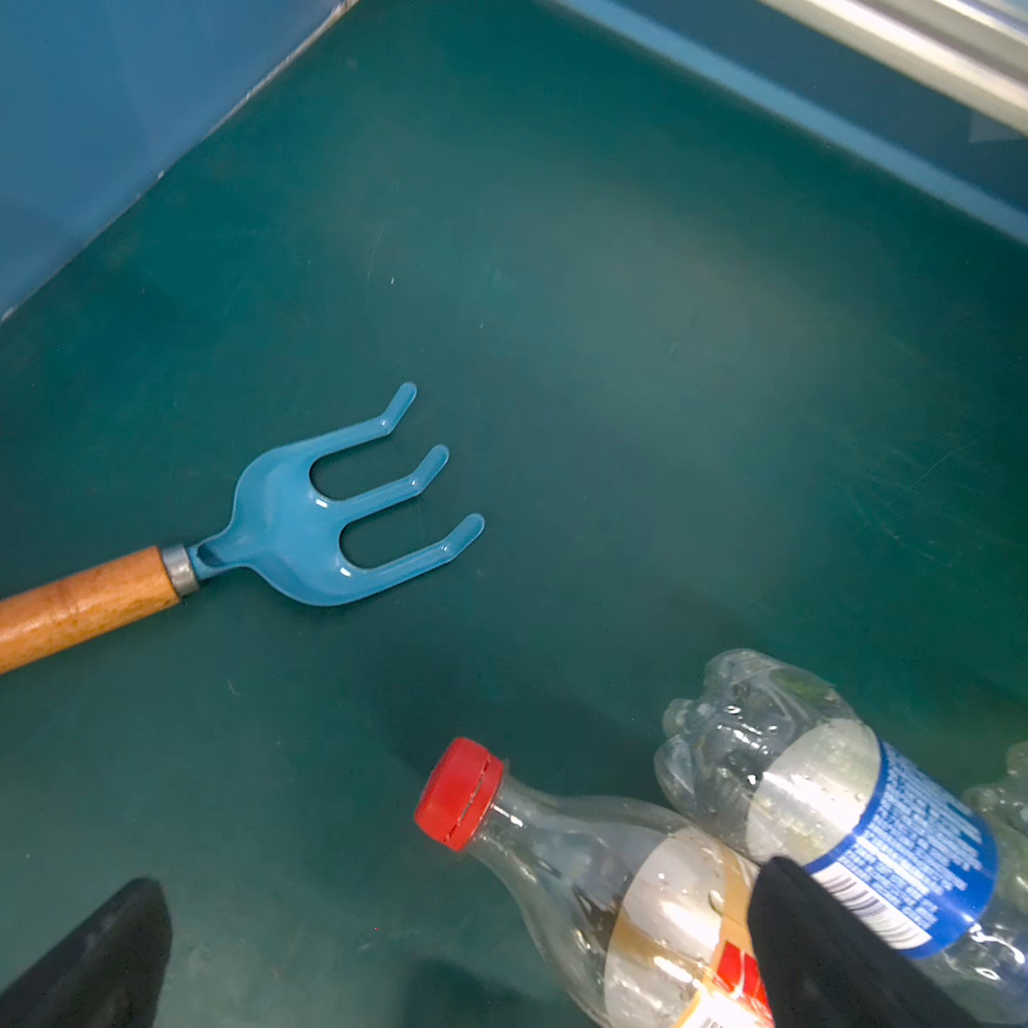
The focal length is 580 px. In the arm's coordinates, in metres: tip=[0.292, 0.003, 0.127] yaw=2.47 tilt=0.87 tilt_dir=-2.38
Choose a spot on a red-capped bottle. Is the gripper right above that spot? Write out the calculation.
Red-capped bottle: pixel (629, 890)
Spot straight below the gripper: (393, 850)
Error right in the image ≈ 0.062 m
Error up in the image ≈ -0.008 m
Image right, in the arm's axes = (cos(yaw), sin(yaw)) = (cos(2.47), sin(2.47)) = (-0.783, 0.622)
Image up, in the arm's axes = (-sin(yaw), cos(yaw)) = (-0.622, -0.783)
Move = error right × image right + error up × image up = 0.062 × (-0.783, 0.622) + (-0.008) × (-0.622, -0.783) = (-0.044, 0.045) m
New position = tip + move = (0.292, 0.003) + (-0.044, 0.045) = (0.248, 0.048) m
Length of the move = √((-0.044)² + 0.045²) = 0.063 m
Lined up (within 0.02 m)? 0.063 ≥ 0.02, so no
